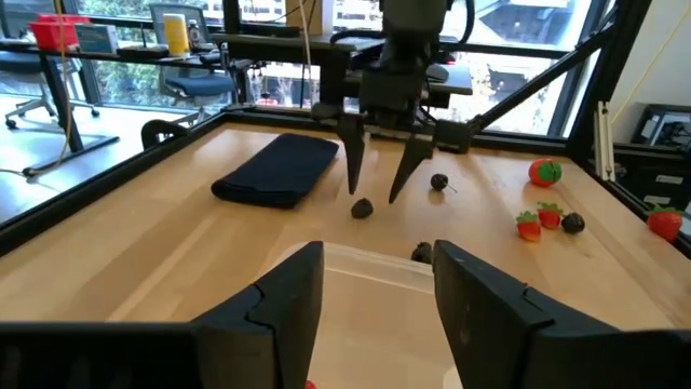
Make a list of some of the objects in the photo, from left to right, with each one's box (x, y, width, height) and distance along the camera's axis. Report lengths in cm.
- black desk: [0, 41, 221, 130], 205.6 cm
- red plastic bin: [29, 14, 61, 37], 168.5 cm
- office chair: [149, 3, 86, 122], 255.8 cm
- yellow cup: [163, 14, 27, 43], 182.6 cm
- dark folded cloth: [212, 134, 127, 75], 51.2 cm
- black desk: [212, 33, 172, 70], 101.6 cm
- clear plastic container: [309, 243, 152, 146], 29.1 cm
- red strawberry: [516, 211, 25, 31], 43.0 cm
- red strawberry: [529, 159, 32, 28], 57.1 cm
- red strawberry: [538, 202, 26, 27], 46.1 cm
- black berry: [561, 213, 24, 21], 44.7 cm
- red strawberry: [647, 204, 35, 38], 46.1 cm

